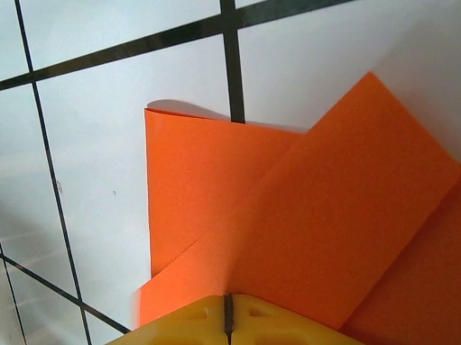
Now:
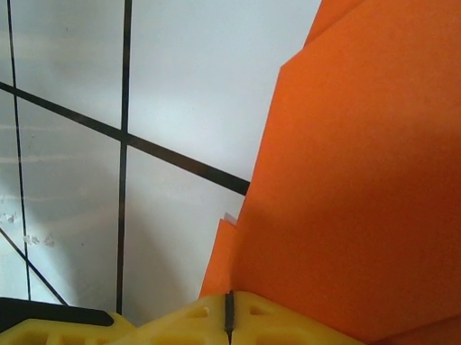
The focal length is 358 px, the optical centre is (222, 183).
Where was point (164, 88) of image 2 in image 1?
[96, 278]
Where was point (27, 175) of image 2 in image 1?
[24, 320]
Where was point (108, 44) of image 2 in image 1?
[57, 241]
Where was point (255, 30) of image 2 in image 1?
[132, 255]
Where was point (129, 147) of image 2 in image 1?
[86, 311]
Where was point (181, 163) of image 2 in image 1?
[118, 327]
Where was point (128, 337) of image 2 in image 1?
on the gripper
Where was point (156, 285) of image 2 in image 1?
out of view
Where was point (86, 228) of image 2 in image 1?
out of view
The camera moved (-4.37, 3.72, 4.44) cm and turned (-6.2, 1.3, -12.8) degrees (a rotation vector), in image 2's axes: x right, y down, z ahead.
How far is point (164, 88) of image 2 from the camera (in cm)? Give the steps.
Same point in image 1: (96, 278)
Lens distortion: small
With the camera's turn undone = (96, 278) rotated by (6.2, -1.3, 12.8) degrees = (76, 208)
Shift in y = 208 − 88 = 120 px
Pixels from centre = 208 − 183 = 25 px
Depth = (focal length × move down − pixels from centre × move ahead) / shift = (358 × 3.72 − 25 × 4.44) / 120 = (1331.76 − 111) / 120 = 1220.76 / 120 = 10.2 cm
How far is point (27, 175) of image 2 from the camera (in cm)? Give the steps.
Same point in image 1: (24, 320)
Lens distortion: small
With the camera's turn undone = (24, 320) rotated by (6.2, -1.3, 12.8) degrees = (-2, 232)
Shift in y = 232 − 175 = 57 px
Pixels from centre = 232 − 183 = 49 px
Depth = (focal length × move down − pixels from centre × move ahead) / shift = (358 × 3.72 − 49 × 4.44) / 57 = (1331.76 − 217.56) / 57 = 1114.2 / 57 = 19.5 cm
